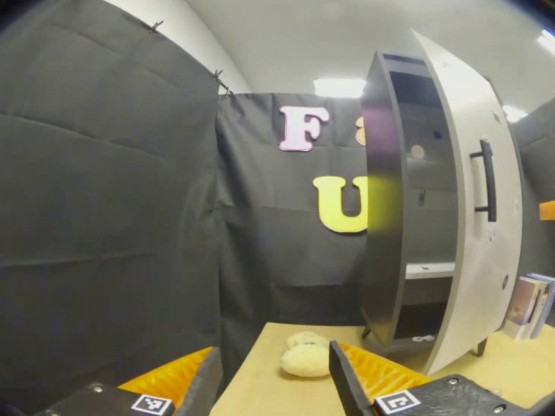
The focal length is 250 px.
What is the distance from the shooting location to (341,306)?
3.530 feet

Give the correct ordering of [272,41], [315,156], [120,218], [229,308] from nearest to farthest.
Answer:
[120,218] → [229,308] → [315,156] → [272,41]

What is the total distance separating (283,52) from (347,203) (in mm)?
2539

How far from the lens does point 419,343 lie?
0.45 metres

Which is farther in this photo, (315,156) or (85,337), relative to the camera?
(315,156)

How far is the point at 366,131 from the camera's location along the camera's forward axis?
0.83 metres

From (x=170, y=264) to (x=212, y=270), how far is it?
28.6 centimetres

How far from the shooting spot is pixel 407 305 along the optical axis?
706mm

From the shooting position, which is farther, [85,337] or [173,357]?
[173,357]

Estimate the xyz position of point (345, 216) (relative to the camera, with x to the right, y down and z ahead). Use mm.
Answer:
(367, 47, 1273)

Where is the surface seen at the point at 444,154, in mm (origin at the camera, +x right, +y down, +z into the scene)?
(659, -248, 774)

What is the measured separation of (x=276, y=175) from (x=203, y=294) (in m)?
0.79

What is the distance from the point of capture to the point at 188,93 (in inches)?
43.36

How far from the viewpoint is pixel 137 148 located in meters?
0.78

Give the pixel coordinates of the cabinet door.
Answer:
[477,194]

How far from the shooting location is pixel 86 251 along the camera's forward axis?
0.54m

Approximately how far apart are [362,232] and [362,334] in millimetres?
580

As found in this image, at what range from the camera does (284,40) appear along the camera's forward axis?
7.324ft
